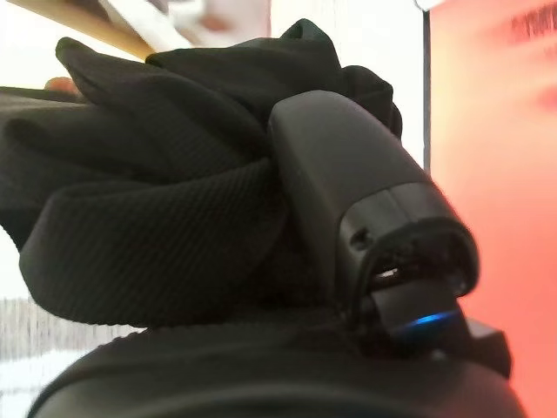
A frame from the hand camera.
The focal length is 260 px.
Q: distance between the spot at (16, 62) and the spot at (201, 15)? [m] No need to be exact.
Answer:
0.40
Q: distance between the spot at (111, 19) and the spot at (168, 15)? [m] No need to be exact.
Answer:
0.12
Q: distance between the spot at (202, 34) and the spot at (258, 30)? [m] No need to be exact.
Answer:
0.11
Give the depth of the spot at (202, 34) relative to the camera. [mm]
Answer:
494
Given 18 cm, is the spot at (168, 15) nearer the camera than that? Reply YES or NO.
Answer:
NO
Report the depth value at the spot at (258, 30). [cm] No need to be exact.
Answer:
53
